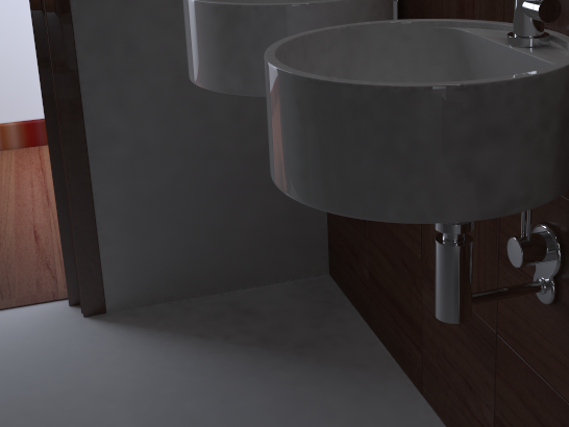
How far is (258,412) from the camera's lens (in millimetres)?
1977

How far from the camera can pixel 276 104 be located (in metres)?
1.16

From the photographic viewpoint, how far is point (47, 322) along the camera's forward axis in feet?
7.86

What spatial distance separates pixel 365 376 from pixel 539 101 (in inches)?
45.1

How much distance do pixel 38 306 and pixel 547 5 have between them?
1715 millimetres

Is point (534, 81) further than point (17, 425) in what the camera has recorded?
No

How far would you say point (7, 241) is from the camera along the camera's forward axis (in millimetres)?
2889

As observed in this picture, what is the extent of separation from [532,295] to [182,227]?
1.15m

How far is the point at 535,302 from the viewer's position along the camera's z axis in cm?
145

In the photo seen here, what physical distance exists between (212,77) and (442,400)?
0.80 meters

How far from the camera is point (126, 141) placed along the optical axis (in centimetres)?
228

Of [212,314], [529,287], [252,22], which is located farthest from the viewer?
[212,314]

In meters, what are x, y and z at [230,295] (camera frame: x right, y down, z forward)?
(-0.14, 0.22, 2.48)

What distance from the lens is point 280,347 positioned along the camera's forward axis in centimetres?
222

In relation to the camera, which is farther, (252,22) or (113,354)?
(113,354)

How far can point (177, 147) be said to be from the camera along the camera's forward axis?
232cm

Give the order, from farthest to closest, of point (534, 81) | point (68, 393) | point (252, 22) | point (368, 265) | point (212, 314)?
point (212, 314) > point (368, 265) > point (68, 393) > point (252, 22) > point (534, 81)

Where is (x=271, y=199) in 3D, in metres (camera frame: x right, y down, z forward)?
(-0.03, -0.04, 2.44)

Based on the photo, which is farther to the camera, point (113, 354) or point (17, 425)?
point (113, 354)

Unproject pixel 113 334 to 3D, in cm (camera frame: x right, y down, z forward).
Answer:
(-42, 30, 232)

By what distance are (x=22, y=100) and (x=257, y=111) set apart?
5.64 feet

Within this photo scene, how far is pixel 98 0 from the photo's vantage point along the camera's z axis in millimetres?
2138
